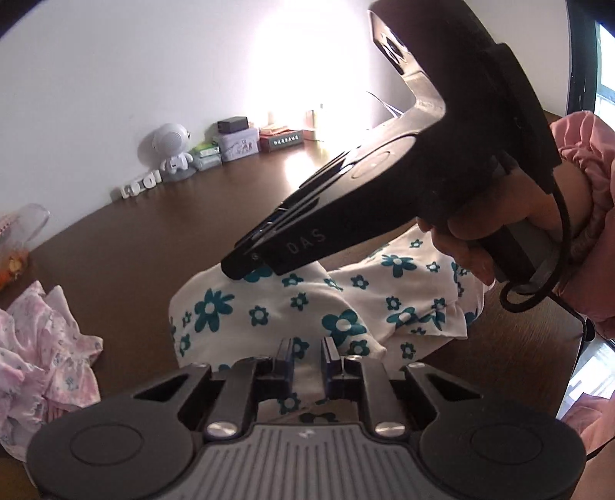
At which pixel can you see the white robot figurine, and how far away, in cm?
(173, 154), 53.5 cm

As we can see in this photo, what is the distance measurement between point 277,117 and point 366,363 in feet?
2.518

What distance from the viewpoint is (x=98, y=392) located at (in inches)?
7.29

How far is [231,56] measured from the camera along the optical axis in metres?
0.526

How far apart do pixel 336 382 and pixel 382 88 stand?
106.4 centimetres

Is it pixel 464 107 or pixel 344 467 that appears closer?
pixel 344 467

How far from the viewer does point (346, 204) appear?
0.092m

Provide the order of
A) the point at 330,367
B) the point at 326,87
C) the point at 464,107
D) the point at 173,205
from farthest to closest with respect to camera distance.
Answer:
the point at 326,87, the point at 173,205, the point at 330,367, the point at 464,107

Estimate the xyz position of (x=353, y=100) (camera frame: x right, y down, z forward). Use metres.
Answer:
(0.146, -0.571, 0.791)

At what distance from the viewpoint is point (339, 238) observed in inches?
3.98

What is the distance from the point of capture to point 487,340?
20.7cm

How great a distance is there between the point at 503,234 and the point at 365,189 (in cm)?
8.2

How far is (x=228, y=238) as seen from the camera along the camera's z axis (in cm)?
35.7

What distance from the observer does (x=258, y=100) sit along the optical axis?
0.638 meters

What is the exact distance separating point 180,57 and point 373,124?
0.626m

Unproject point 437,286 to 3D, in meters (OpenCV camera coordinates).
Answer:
(0.105, 0.008, 0.216)

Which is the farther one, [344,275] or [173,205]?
[173,205]

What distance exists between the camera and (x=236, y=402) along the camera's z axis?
2.81 inches
